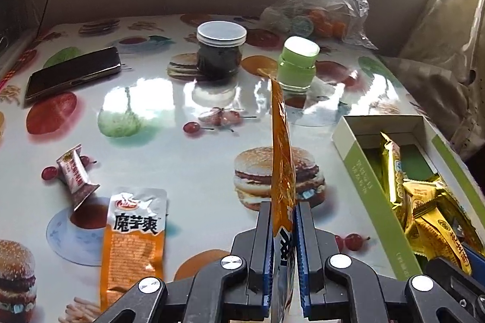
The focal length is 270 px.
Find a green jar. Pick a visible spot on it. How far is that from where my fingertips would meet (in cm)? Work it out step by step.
Where the fingertips would meet: pixel (280, 212), depth ≈ 13.1 cm
Green jar: pixel (296, 60), depth ≈ 34.0 cm
Ahead = object depth - fingertip depth = 34.0 - 13.1 = 20.9 cm
Right of the fingertips ≈ 2.1 cm
Down from the fingertips ≈ -14.4 cm
Distance = √(ahead² + right² + down²) = √(20.9² + 2.1² + (-14.4)²) = 25.5 cm
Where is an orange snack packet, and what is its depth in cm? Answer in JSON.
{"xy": [135, 223], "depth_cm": 19.1}
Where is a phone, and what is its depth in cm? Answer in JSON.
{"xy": [80, 70], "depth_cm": 29.6}
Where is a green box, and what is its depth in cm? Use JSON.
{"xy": [460, 183], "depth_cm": 28.7}
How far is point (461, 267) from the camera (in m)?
0.129
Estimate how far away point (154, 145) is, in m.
0.257
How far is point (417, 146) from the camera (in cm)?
34.9
